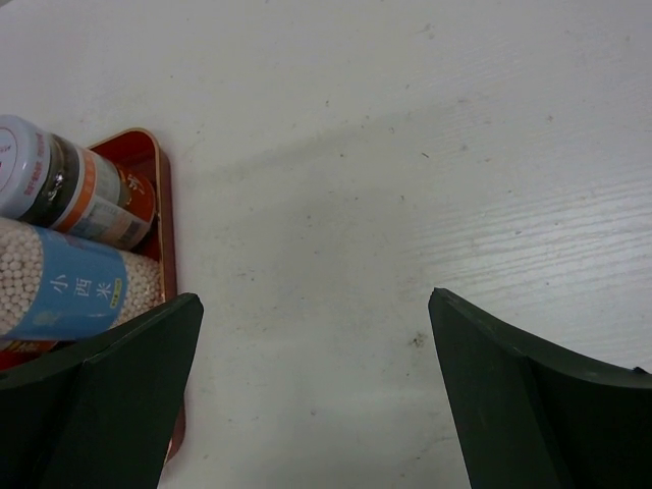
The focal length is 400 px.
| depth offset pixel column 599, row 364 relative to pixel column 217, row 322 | -17.9cm |
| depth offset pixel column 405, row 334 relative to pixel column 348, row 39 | -5.7cm |
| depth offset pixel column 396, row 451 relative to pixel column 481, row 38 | -3.4cm |
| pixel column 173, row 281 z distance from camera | 27.1cm |
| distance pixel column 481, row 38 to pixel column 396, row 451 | 23.9cm |
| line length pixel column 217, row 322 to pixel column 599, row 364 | 22.0cm |
